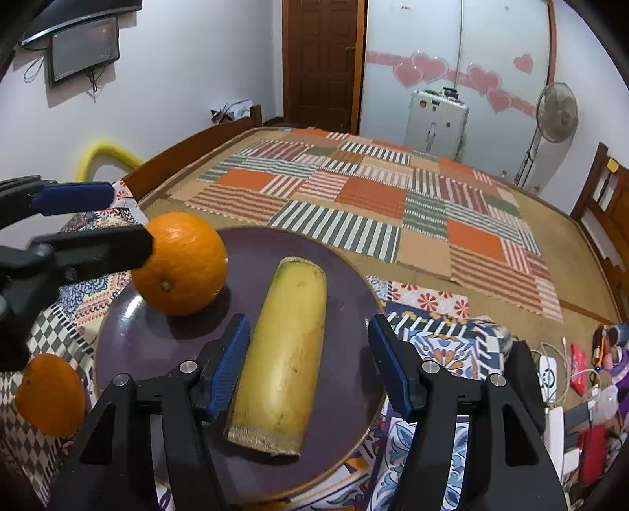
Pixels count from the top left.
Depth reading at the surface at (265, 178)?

70.7cm.

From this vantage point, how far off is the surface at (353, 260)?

46.7cm.

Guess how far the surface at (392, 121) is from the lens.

157.0cm.

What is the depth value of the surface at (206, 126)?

152.7cm.

